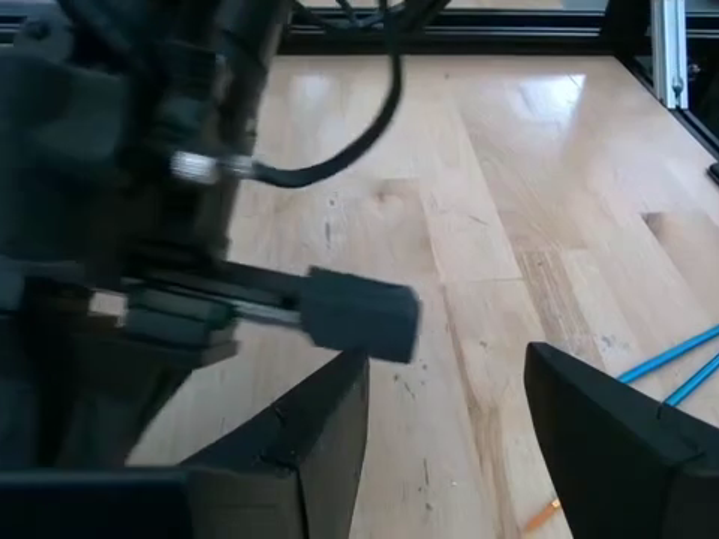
Tell me how far into the scene point 578,449 sits, measured from the camera. (Unit: m) A rough figure will do. Just the number.
0.08

nearer the camera? point 414,262 or point 385,367
point 385,367

When you look at this photo, can you tell me which of the two, point 504,473 or point 262,114, is positioned farther away from the camera that took it?
point 262,114

Has point 349,285 got more than 0.05 m of space between it and the camera? (Y/N)
Y

